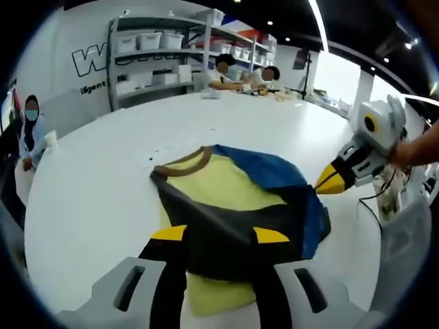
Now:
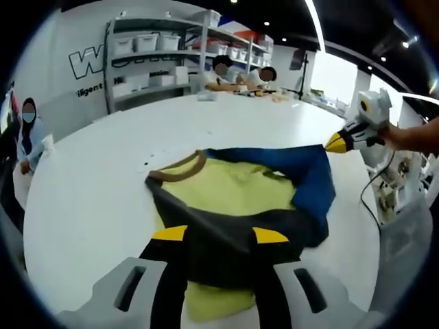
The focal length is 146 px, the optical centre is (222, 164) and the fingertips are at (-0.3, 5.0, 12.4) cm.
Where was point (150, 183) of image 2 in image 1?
[155, 177]
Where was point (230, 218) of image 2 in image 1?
[234, 213]
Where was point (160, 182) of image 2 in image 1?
[165, 177]
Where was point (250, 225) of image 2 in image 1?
[252, 221]
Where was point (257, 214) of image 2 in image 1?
[261, 209]
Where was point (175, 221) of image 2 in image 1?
[180, 215]
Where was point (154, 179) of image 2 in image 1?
[159, 174]
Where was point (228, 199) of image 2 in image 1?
[232, 194]
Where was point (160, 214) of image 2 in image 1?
[165, 207]
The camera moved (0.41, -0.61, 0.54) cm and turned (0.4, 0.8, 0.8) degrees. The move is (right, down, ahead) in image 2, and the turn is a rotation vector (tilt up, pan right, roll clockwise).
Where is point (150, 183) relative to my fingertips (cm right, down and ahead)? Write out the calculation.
In image 1: (155, 177)
Lens distortion: small
With the camera's turn undone = (155, 177) rotated by (-0.4, -0.8, -0.8) degrees = (153, 179)
Shift in y = 179 - 183 = -4 px, too small to triangulate
Depth ≈ 24.5 cm
Right of the camera ≈ -13.2 cm
Down from the camera ≈ 3.5 cm
Offset = (right, down, depth) - fingertips = (-13.2, 3.5, 24.5) - (-0.3, 5.0, 12.4) = (-12.9, -1.5, 12.1) cm
Would the fingertips close on that exact spot? no
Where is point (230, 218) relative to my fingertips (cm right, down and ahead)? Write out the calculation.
In image 1: (234, 213)
Lens distortion: small
With the camera's turn undone = (234, 213) rotated by (-0.4, -0.8, -0.8) degrees = (233, 214)
Shift in y = 214 - 218 = -4 px, too small to triangulate
Depth ≈ 20.8 cm
Right of the camera ≈ 1.3 cm
Down from the camera ≈ 8.1 cm
Offset = (right, down, depth) - fingertips = (1.3, 8.1, 20.8) - (-0.3, 5.0, 12.4) = (1.6, 3.1, 8.4) cm
Would the fingertips close on that exact spot? no
